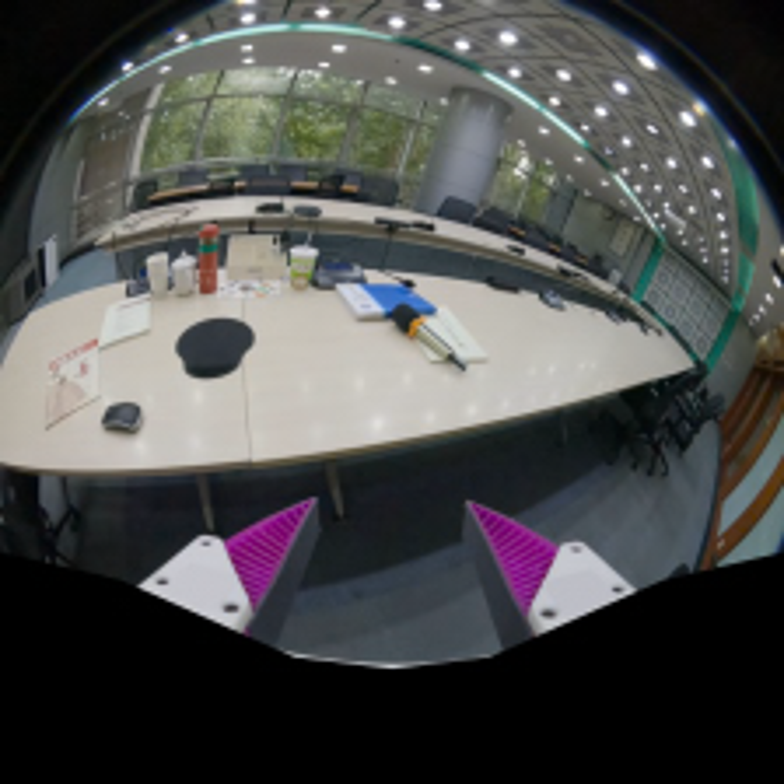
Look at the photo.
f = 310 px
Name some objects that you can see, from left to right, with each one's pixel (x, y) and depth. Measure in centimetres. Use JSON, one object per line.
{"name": "black chair", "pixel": [190, 176], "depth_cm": 276.5}
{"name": "red bottle", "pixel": [208, 236], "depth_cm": 69.6}
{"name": "black round mat", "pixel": [211, 348], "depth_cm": 63.4}
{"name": "black chair", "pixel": [222, 187], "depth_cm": 223.0}
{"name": "black chair", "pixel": [267, 183], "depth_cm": 240.3}
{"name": "green and white cup", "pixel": [302, 260], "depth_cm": 86.8}
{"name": "black chair", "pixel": [327, 187], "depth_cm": 283.2}
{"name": "black chair", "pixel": [379, 190], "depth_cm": 307.5}
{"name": "blue folder", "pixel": [386, 295], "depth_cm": 100.4}
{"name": "white notebook", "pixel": [442, 323], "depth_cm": 98.3}
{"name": "black chair", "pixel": [460, 211], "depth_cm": 348.9}
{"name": "black chair", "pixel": [498, 222], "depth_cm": 426.7}

